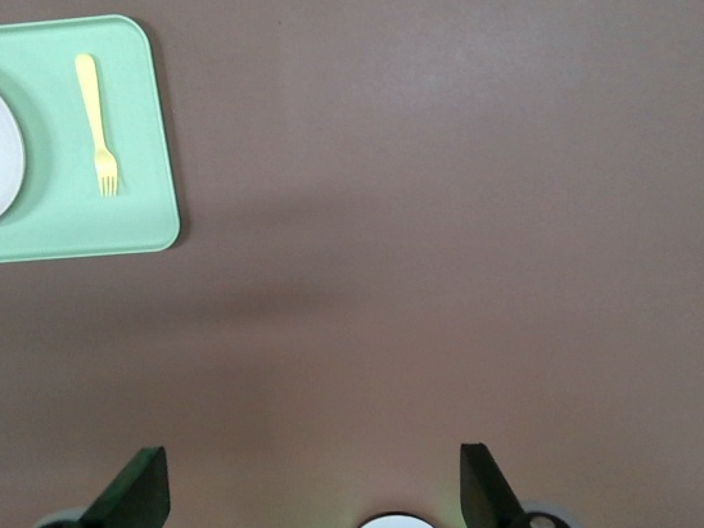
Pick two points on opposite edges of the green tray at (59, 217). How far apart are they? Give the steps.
Actual span ≈ 27.3 cm
Opposite edges: (40, 22), (57, 257)
Span in the image = sqrt((57 - 40)^2 + (257 - 22)^2) = 236 px
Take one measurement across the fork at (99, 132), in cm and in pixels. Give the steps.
Actual span ≈ 16.0 cm
Opposite edges: (84, 53), (111, 195)
Span in the image = sqrt((111 - 84)^2 + (195 - 53)^2) = 145 px
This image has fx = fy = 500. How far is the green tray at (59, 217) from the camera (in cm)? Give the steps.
Depth = focal length * actual span / span in the image = 500 * 27.3 / 236 = 57.8 cm
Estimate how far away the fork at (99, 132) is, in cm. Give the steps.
Depth = focal length * actual span / span in the image = 500 * 16.0 / 145 = 55.2 cm
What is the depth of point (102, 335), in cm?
65.9
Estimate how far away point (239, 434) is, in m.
0.694
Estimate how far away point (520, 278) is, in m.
0.611
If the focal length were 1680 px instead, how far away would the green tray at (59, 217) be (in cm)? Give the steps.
Depth = focal length * actual span / span in the image = 1680 * 27.3 / 236 = 194.3 cm
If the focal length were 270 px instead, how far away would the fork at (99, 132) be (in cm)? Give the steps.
Depth = focal length * actual span / span in the image = 270 * 16.0 / 145 = 29.8 cm
